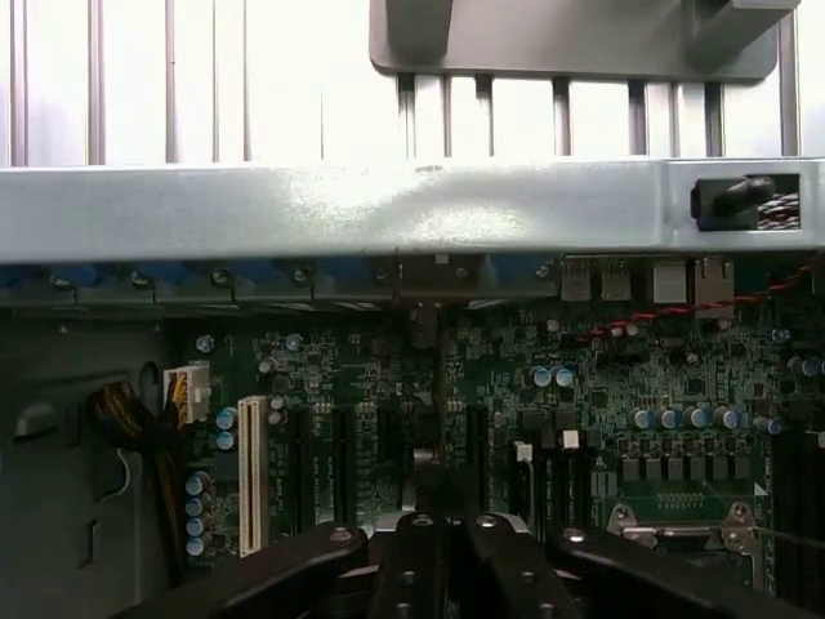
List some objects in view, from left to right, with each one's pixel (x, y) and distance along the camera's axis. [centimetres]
1. black cable bundle: [114, 412], 16.8 cm
2. gray plastic part: [630, 204], 8.8 cm
3. green computer motherboard: [659, 433], 23.6 cm
4. gray plastic part: [687, 40], 25.3 cm
5. red twisted wire: [792, 281], 23.3 cm

